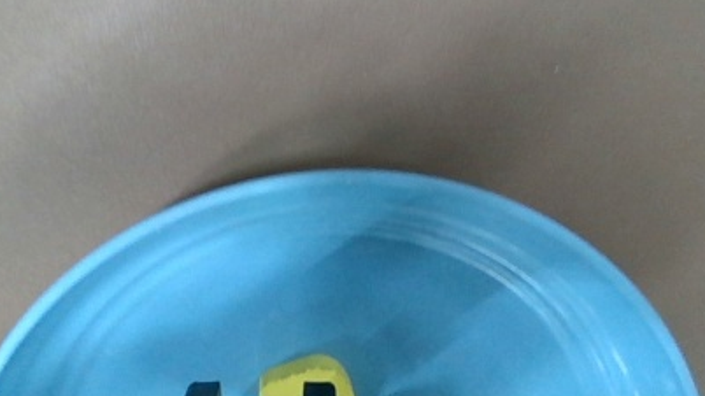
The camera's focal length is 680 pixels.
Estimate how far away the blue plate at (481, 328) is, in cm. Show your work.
Real size ≈ 16.6 cm
Edge pixels: (22, 320), (697, 394)
Apparent size = √((697 - 22)² + (394 - 320)²) = 679 px
Distance from the camera = focal length × real size / apparent size = 680 × 16.6 / 679 = 16.6 cm
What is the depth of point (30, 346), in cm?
16.3
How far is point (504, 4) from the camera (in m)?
0.17
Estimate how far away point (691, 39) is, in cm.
18.0
